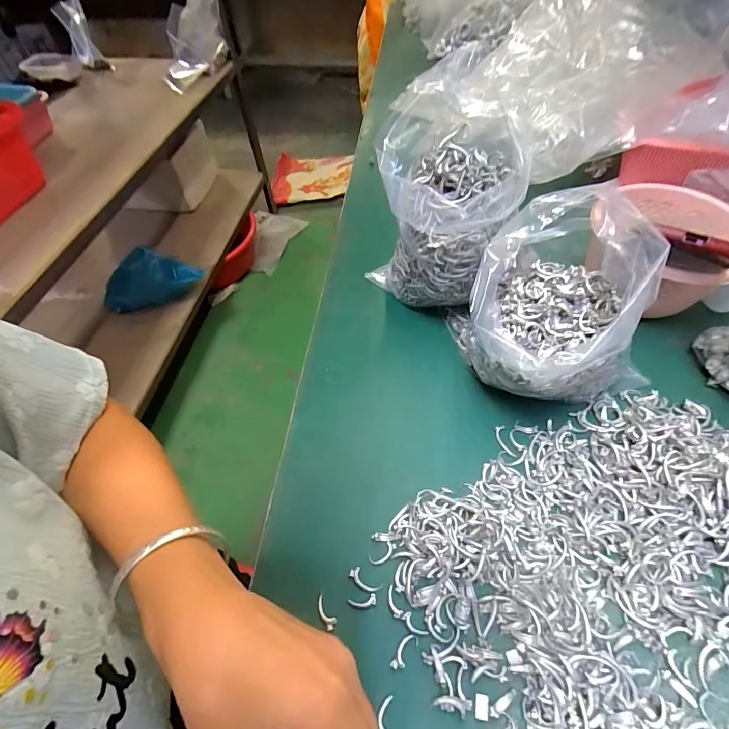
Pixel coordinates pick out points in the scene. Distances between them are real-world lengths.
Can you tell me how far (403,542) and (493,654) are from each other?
0.09 metres

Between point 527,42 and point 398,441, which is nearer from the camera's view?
point 398,441

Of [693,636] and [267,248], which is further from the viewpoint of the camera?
[267,248]

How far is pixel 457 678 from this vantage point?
0.801 ft

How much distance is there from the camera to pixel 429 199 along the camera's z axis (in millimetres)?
327

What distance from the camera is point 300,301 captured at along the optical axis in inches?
56.71

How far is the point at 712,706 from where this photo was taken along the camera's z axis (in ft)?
0.77

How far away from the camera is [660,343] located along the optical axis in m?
0.41

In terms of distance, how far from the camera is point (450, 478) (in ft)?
1.05

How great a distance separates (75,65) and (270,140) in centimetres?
87.5

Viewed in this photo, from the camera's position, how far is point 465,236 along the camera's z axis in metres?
0.33

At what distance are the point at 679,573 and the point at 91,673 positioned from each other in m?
0.36

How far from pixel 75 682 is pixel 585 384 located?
37.7 cm

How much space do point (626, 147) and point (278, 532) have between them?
0.59 metres

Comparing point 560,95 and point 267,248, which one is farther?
point 267,248

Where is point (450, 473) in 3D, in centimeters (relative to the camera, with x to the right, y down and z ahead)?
(7.2, 9.1, 32.2)

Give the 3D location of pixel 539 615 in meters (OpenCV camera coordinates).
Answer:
(0.118, 0.169, 0.259)

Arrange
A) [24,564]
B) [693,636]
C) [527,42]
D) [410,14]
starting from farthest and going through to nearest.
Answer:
1. [410,14]
2. [527,42]
3. [693,636]
4. [24,564]

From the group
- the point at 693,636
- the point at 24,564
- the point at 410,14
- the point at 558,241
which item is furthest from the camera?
the point at 410,14

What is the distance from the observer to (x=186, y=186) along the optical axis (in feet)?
4.41

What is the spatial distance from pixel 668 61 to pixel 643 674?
69.1cm

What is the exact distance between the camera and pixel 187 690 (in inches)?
6.42

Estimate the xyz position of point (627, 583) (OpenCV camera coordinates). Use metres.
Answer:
(0.183, 0.152, 0.268)
